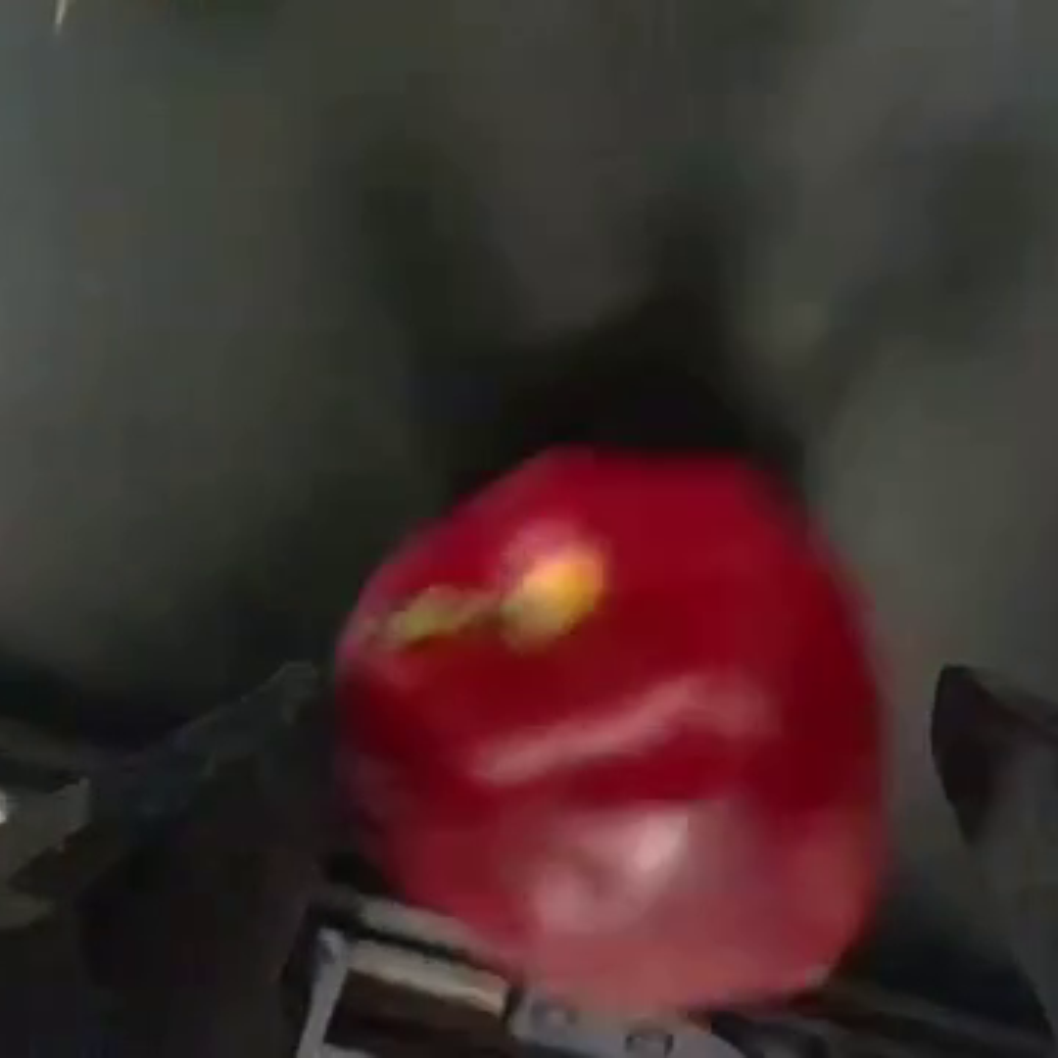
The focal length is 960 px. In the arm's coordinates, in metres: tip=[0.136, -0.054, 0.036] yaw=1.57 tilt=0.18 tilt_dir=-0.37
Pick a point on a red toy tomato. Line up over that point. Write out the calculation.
Red toy tomato: pixel (609, 677)
Spot straight below the gripper: (643, 704)
Error right in the image ≈ -0.004 m
Error up in the image ≈ 0.003 m
Image right, in the arm's axes = (cos(yaw), sin(yaw)) = (cos(1.57), sin(1.57)) = (0.001, 1.000)
Image up, in the arm's axes = (-sin(yaw), cos(yaw)) = (-1.000, 0.001)
Move = error right * image right + error up * image up = -0.004 * (0.001, 1.000) + 0.003 * (-1.000, 0.001) = (-0.003, -0.004) m
Goal = tip + move = (0.136, -0.054) + (-0.003, -0.004) = (0.133, -0.058) m
Distance to move = sqrt((-0.003)^2 + (-0.004)^2) = 0.005 m
Lined up before moving (within 0.02 m)? 0.005 < 0.02, so yes
